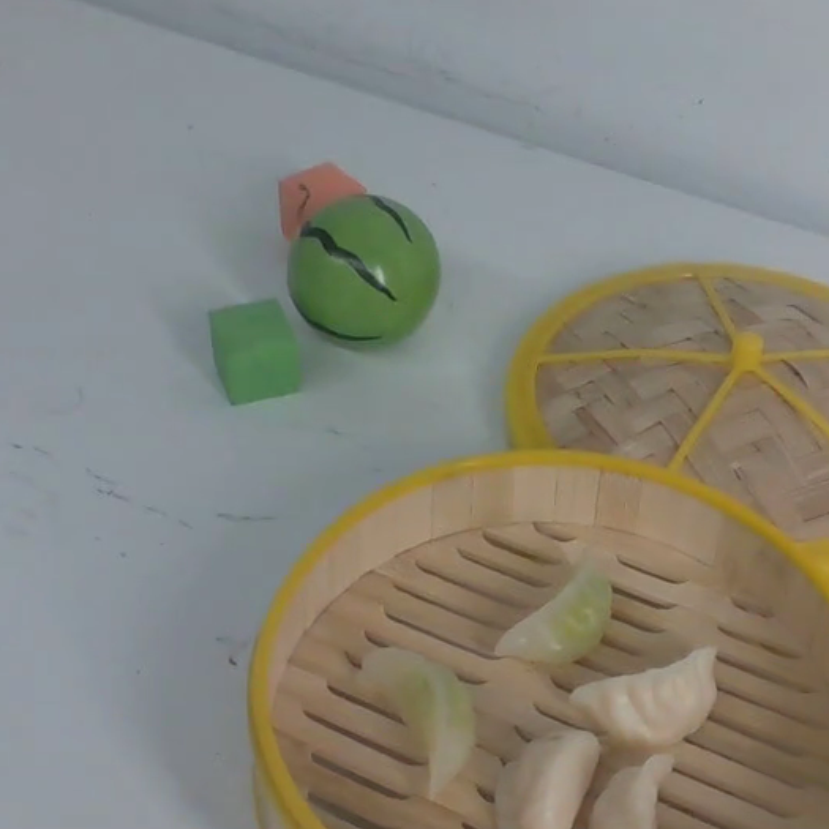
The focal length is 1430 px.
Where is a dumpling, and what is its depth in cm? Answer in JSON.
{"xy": [540, 783], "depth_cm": 48.0}
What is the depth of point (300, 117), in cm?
90.4
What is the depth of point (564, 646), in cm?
53.8
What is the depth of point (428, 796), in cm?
50.0
